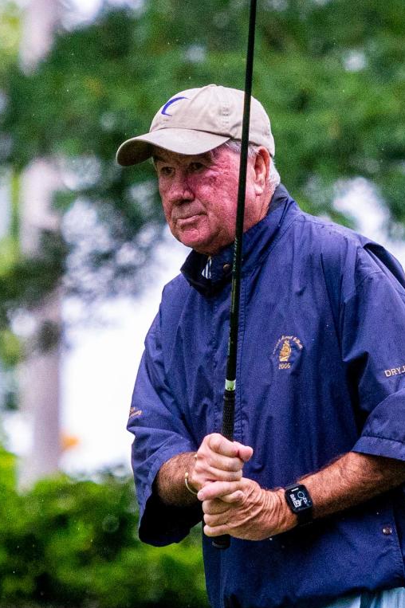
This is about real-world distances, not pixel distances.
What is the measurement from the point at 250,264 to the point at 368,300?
37 centimetres

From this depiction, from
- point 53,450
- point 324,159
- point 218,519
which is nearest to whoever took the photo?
point 218,519

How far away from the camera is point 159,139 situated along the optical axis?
5362 mm

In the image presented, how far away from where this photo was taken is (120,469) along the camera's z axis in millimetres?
9220

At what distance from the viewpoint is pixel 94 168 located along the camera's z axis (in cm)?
959

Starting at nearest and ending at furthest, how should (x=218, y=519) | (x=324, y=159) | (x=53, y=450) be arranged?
1. (x=218, y=519)
2. (x=324, y=159)
3. (x=53, y=450)

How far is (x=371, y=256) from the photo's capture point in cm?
532

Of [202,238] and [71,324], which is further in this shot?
[71,324]

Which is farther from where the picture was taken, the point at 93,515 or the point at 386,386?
the point at 93,515

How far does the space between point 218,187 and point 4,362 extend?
5914 mm

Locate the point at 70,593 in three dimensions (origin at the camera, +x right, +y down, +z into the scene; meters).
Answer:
(-0.41, 0.90, 9.02)

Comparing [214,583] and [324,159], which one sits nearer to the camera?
[214,583]

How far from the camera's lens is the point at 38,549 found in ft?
29.8

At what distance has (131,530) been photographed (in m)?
9.06

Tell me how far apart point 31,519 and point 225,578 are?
3.77 metres

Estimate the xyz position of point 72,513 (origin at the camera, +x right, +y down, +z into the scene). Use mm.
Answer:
(-404, 653, 9072)

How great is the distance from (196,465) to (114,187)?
186 inches

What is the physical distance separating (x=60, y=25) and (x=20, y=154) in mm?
626

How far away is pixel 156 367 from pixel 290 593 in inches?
29.6

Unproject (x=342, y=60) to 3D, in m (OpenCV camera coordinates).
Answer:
(0.45, -0.79, 9.45)

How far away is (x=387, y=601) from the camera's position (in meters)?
5.14

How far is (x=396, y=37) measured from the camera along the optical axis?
953 centimetres

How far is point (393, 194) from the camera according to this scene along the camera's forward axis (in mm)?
9113
